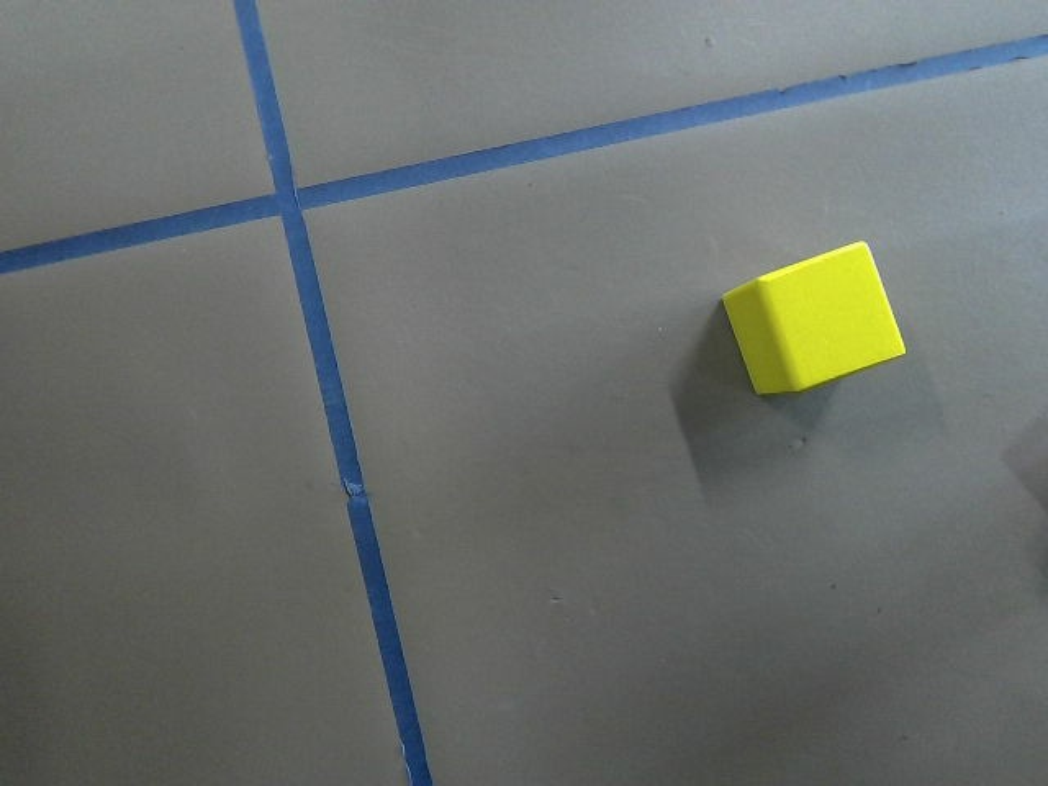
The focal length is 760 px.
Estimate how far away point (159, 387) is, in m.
0.337
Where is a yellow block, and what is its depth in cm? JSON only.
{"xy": [813, 320], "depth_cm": 30.5}
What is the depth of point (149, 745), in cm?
33.2
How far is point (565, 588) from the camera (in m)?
0.345
